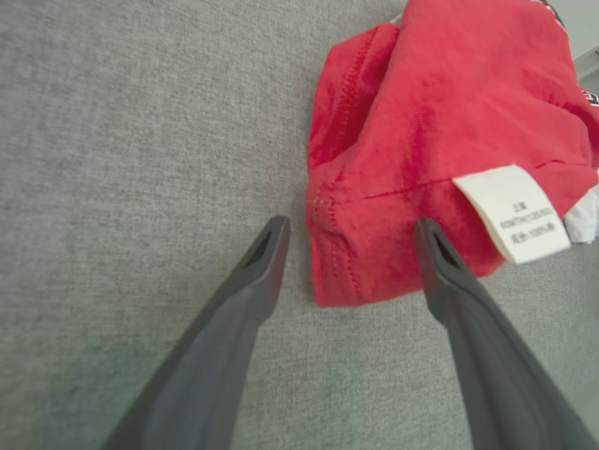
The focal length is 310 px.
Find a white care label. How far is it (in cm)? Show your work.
Location: (503, 192)
Opposite edges: (488, 170), (544, 256)
Size in pixels = sqrt((544 - 488)^2 + (256 - 170)^2) = 103 px
Physical size: about 3.3 cm
Distance = focal length * physical size / size in pixels = 310 * 3.3 / 103 = 9.9 cm
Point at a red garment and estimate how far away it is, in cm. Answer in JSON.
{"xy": [452, 100], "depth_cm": 11.7}
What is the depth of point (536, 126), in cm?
15.1
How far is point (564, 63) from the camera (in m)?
0.199
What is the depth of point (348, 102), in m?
0.125
